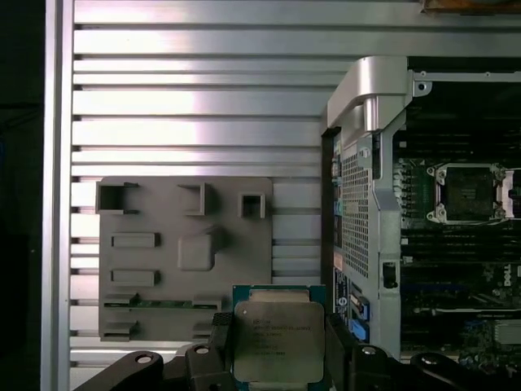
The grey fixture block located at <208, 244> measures 21.6 cm across.
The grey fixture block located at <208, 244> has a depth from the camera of 26.9 cm.
